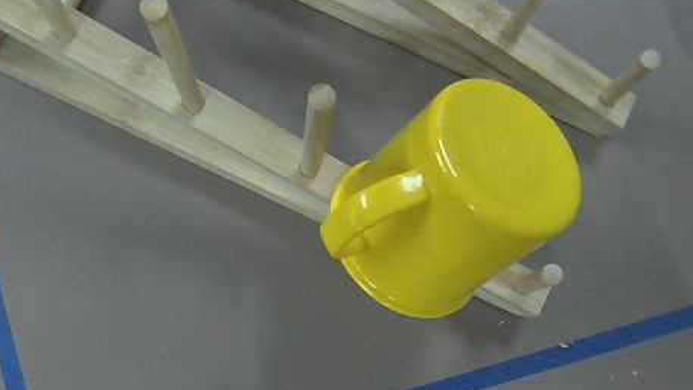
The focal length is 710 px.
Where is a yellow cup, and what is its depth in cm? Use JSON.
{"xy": [472, 185], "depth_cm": 24.0}
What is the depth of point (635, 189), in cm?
35.3
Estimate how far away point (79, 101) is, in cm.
35.3
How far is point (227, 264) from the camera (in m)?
0.356
